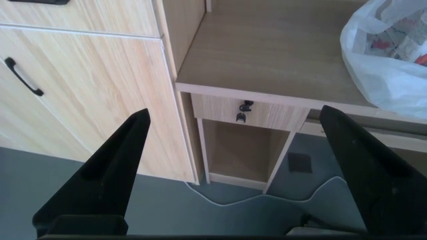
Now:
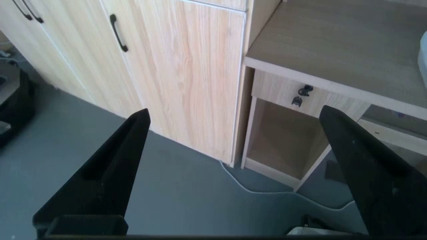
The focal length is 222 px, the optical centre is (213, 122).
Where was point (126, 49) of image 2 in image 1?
[41, 93]
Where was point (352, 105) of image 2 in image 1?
[294, 112]
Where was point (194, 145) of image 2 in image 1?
[152, 172]
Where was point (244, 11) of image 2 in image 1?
[159, 37]
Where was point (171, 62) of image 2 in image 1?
[98, 98]
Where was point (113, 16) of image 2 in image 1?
[9, 59]
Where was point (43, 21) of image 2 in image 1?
out of view
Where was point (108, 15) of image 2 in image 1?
[2, 59]
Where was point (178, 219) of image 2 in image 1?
out of view
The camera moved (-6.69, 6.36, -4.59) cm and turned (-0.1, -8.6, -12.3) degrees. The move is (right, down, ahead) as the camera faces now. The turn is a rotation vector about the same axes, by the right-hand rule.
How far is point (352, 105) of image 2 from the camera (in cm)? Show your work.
Same point in image 1: (294, 112)
Lens distortion: small
Corrected for the turn = (294, 112) rotated by (0.1, 8.6, 12.3) degrees = (334, 133)
Parallax in y = 133 - 105 = 28 px
Pixels from centre = 133 - 122 = 11 px
Depth = (focal length * move down - pixels from centre * move ahead) / parallax = (222 * 6.36 - 11 * (-4.59)) / 28 = (1411.92 - (-50.49)) / 28 = 1462.41 / 28 = 52.2 cm
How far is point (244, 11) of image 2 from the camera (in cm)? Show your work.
Same point in image 1: (159, 37)
Lens distortion: small
Corrected for the turn = (159, 37) rotated by (0.1, 8.6, 12.3) degrees = (212, 32)
Parallax in x = 212 - 244 = -32 px
Pixels from centre = 212 - 213 = -1 px
Depth = (focal length * move right - pixels from centre * move ahead) / parallax = (222 * (-6.69) - (-1) * (-4.59)) / (-32) = (-1485.18 - 4.59) / (-32) = -1489.77 / (-32) = 46.6 cm
